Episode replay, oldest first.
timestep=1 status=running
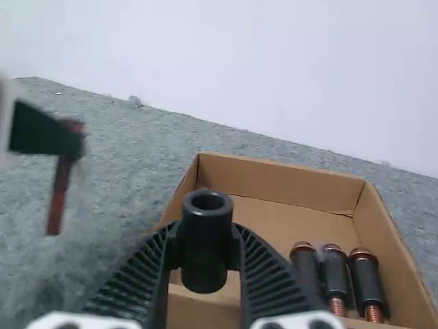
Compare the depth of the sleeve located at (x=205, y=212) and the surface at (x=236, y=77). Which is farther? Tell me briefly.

I'd go with the surface at (x=236, y=77).

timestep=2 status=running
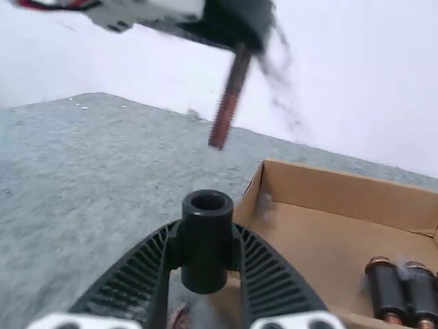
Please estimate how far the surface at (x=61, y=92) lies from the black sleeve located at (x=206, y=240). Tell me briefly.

Around 70.6 cm, point to point.

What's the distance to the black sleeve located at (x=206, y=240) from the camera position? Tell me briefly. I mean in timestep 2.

Somewhere near 10.5 cm.

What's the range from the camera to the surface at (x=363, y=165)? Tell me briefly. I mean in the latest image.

Somewhere near 39.2 cm.

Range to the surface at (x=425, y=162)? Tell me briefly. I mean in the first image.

I'd estimate 37.8 cm.

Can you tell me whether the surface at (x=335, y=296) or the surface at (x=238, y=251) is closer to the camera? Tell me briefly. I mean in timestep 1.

The surface at (x=238, y=251) is nearer.

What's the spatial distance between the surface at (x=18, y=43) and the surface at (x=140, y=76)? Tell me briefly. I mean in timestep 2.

Close to 36.6 cm.

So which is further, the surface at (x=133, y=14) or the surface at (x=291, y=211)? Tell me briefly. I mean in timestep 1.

My answer is the surface at (x=133, y=14).

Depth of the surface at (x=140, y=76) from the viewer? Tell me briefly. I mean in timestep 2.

Its depth is about 56.0 cm.

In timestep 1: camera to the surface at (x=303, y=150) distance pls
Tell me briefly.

The camera is 41.2 cm from the surface at (x=303, y=150).

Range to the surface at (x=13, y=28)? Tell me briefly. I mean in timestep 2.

Its depth is about 69.0 cm.

